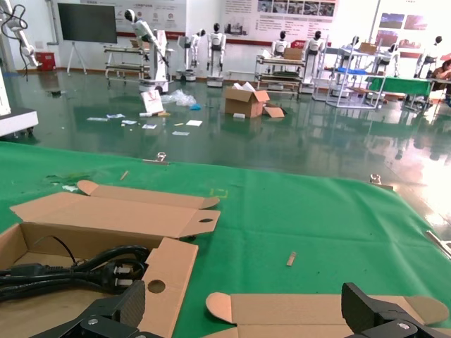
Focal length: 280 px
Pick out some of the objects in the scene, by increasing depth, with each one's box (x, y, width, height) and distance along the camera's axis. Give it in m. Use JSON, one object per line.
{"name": "open cardboard box", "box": [206, 293, 243, 45], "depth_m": 0.340}
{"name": "black power cable", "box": [0, 236, 150, 66], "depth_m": 0.350}
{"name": "open cardboard box", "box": [0, 181, 220, 157], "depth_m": 0.445}
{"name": "white humanoid robot", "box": [0, 0, 39, 137], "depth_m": 2.608}
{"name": "white paper sheet", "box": [186, 120, 16, 7], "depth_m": 3.764}
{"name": "open cardboard box", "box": [223, 87, 47, 31], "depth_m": 4.037}
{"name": "white humanoid robot", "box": [125, 9, 46, 85], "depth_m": 4.769}
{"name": "clear plastic bag", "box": [161, 89, 36, 17], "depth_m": 4.828}
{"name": "white humanoid robot", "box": [364, 43, 36, 34], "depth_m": 4.860}
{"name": "white humanoid robot", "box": [414, 36, 29, 41], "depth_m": 4.899}
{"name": "white humanoid robot", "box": [302, 31, 22, 53], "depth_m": 5.444}
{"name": "white humanoid robot", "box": [207, 23, 19, 64], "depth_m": 5.556}
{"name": "black television screen", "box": [58, 3, 59, 41], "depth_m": 5.639}
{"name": "red box", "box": [36, 52, 20, 19], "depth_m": 5.685}
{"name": "white humanoid robot", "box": [176, 30, 30, 52], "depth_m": 5.723}

